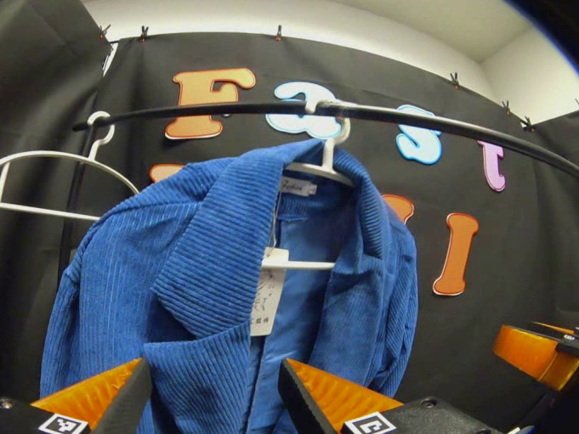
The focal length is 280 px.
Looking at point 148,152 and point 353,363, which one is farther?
point 148,152

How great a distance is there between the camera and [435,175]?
30.14 inches

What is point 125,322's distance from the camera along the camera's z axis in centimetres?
14.2

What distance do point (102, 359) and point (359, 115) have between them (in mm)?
330

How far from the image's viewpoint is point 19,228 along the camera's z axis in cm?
41.9

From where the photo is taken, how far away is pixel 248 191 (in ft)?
0.57

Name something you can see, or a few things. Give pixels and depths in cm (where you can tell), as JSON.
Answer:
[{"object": "rail", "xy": [441, 125]}, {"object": "white hanger", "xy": [327, 169]}, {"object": "bare hanger", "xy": [32, 184]}, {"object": "blue jacket", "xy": [221, 295], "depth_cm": 15.8}]

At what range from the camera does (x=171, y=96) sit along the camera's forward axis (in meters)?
0.72

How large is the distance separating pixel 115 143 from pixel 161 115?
0.55 m

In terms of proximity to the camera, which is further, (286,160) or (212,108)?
(212,108)

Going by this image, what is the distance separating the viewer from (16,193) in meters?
0.39

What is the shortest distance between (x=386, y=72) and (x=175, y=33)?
78.6 centimetres

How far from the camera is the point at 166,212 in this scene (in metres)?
0.16

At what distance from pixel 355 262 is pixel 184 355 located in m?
0.18

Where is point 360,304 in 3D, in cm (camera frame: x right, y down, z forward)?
(7.4, 9.6, 25.4)

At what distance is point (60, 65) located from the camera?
46.1 centimetres

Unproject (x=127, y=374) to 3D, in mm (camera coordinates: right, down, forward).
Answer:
(-81, 98, 103)

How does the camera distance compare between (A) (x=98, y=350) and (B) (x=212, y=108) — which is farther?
(B) (x=212, y=108)
